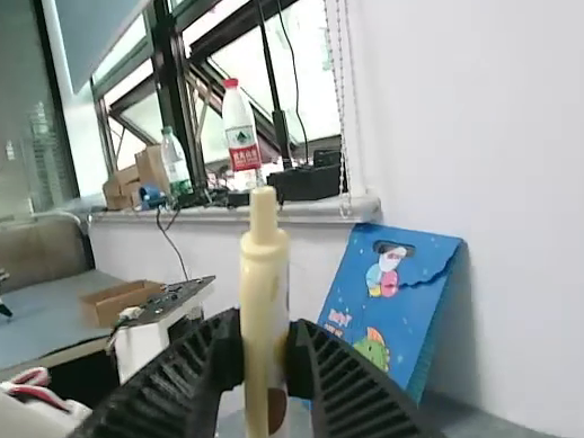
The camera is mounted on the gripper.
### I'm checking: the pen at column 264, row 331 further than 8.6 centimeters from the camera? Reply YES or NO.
YES

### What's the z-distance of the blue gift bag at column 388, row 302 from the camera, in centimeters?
roughly 64.4 centimeters

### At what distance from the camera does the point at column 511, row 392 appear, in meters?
roughly 0.588 meters

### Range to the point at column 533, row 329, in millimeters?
roughly 551 millimeters

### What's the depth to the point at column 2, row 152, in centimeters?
roughly 239.0 centimeters

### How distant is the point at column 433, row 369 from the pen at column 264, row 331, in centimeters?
roughly 62.7 centimeters

